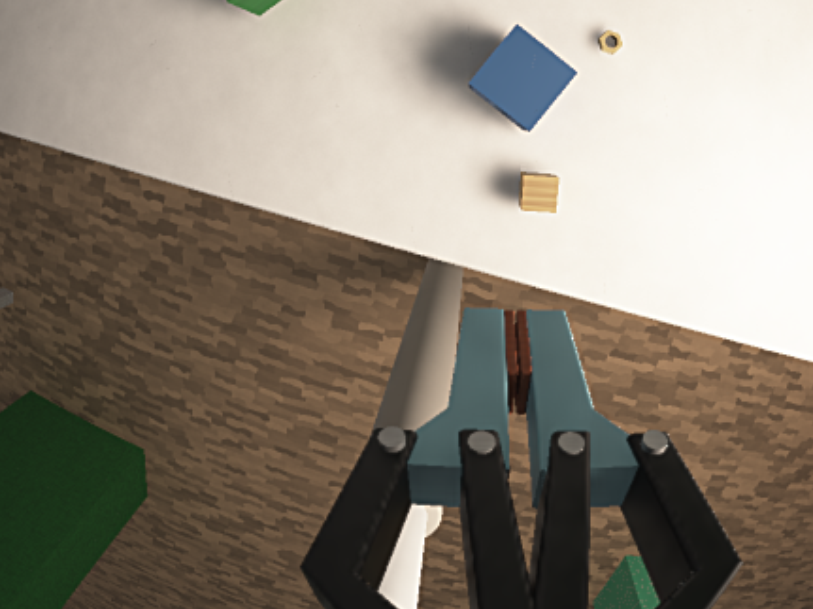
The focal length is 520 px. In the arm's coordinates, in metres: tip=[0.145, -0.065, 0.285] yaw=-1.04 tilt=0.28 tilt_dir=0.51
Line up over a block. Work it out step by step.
Block: pixel (538, 193)
Spot straight below the gripper: (487, 186)
Gap right in the image ≈ 0.036 m
Gap up in the image ≈ 0.000 m
Image right, in the arm's axes = (cos(yaw), sin(yaw)) = (cos(-1.04), sin(-1.04)) = (0.506, -0.862)
Image up, in the arm's axes = (-sin(yaw), cos(yaw)) = (0.862, 0.506)
Move = gap right * image right + gap up * image up = 0.036 * (0.506, -0.862) + 0.000 * (0.862, 0.506) = (0.018, -0.031) m
New position = tip + move = (0.145, -0.065) + (0.018, -0.031) = (0.163, -0.096) m
Length of the move = sqrt(0.018^2 + (-0.031)^2) = 0.036 m
Lined up already (within 0.02 m)? 0.036 >= 0.02, so no
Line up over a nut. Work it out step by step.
Nut: pixel (602, 42)
Spot straight below the gripper: (487, 186)
Gap right in the image ≈ 0.083 m
Gap up in the image ≈ 0.114 m
Image right, in the arm's axes = (cos(yaw), sin(yaw)) = (cos(-1.04), sin(-1.04)) = (0.506, -0.862)
Image up, in the arm's axes = (-sin(yaw), cos(yaw)) = (0.862, 0.506)
Move = gap right * image right + gap up * image up = 0.083 * (0.506, -0.862) + 0.114 * (0.862, 0.506) = (0.140, -0.014) m
New position = tip + move = (0.145, -0.065) + (0.140, -0.014) = (0.285, -0.079) m
Length of the move = sqrt(0.140^2 + (-0.014)^2) = 0.141 m
Lined up already (within 0.02 m)? 0.141 >= 0.02, so no
